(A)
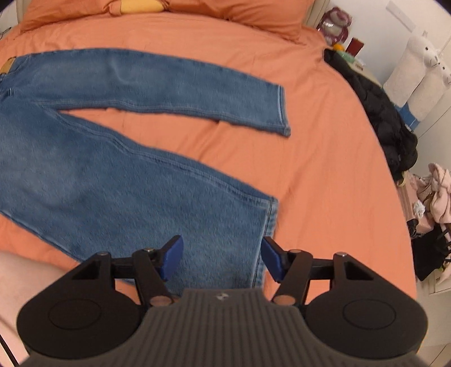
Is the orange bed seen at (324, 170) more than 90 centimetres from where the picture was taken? no
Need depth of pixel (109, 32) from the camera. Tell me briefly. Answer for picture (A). Roughly 43.9 centimetres.
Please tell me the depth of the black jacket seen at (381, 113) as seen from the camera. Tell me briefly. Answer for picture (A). Looks like 74.5 centimetres.
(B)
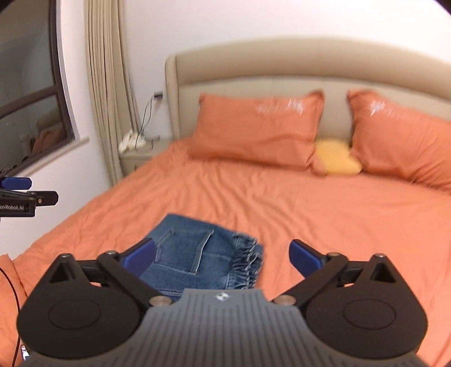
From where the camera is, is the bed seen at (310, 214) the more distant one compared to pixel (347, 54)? no
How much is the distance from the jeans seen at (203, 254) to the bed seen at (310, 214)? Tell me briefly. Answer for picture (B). About 34.1 centimetres.
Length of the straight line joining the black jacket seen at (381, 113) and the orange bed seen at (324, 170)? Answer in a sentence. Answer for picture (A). They're about 76.3 centimetres apart.
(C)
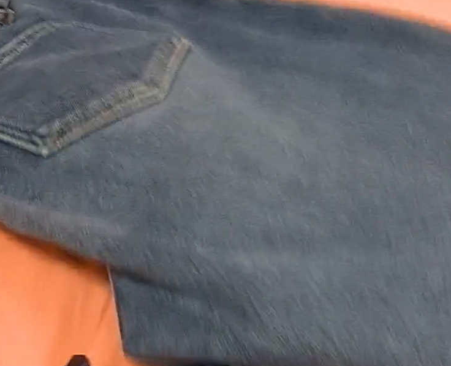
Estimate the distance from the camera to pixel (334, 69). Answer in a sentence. Its depth is about 24.1 centimetres.
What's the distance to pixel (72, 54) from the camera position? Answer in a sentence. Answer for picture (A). That's 35.2 centimetres.
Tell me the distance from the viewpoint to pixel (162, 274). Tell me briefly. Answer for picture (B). Roughly 39.0 centimetres.
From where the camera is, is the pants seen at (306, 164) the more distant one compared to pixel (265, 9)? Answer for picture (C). no
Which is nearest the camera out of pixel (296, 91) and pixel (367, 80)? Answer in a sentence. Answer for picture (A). Pixel (296, 91) is closer.
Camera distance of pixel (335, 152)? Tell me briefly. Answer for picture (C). 20.1 centimetres.
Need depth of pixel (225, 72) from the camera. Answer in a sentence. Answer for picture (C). It's 24.9 centimetres away.
